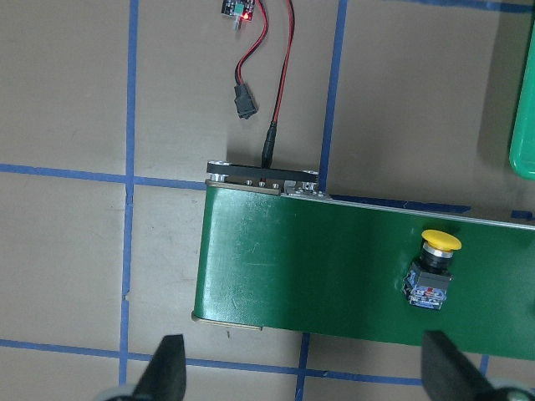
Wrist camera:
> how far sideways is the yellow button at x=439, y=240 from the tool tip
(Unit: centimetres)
15.8 to the right
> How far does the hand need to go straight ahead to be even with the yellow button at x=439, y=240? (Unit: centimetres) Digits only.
23.5
